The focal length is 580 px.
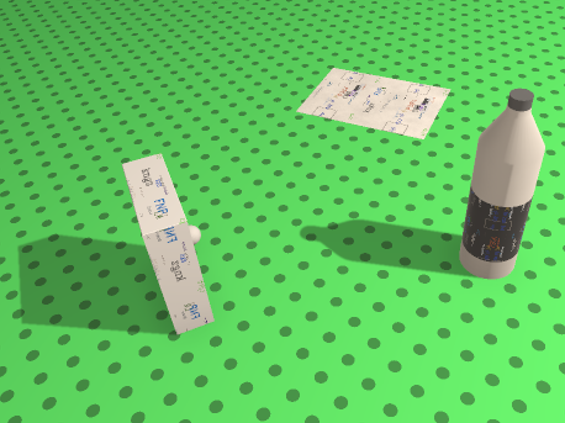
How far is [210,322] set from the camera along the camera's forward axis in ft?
2.915

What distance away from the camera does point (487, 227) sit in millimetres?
830

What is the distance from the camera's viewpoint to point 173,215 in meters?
0.757

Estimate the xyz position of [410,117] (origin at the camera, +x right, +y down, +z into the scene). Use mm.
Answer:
(278, -204, 1238)

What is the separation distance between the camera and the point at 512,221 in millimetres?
812

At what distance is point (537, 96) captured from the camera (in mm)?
1256

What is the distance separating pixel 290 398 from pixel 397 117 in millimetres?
689

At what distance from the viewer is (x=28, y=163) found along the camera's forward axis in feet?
4.049

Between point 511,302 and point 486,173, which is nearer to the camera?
point 486,173

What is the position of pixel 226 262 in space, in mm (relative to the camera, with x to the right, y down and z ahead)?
(-94, 84, 978)

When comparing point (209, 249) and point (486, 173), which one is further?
point (209, 249)

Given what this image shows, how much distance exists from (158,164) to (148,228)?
0.433ft

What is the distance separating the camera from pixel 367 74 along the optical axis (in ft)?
4.547

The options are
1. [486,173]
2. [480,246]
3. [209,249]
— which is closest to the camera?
[486,173]

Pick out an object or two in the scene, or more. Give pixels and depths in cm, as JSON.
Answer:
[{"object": "bottle", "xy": [502, 189], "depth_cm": 77.4}, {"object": "box", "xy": [168, 242], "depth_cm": 75.7}]

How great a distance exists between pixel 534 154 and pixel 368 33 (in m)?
0.906

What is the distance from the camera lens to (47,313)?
3.060 ft

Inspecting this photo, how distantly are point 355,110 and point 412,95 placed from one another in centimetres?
14.2
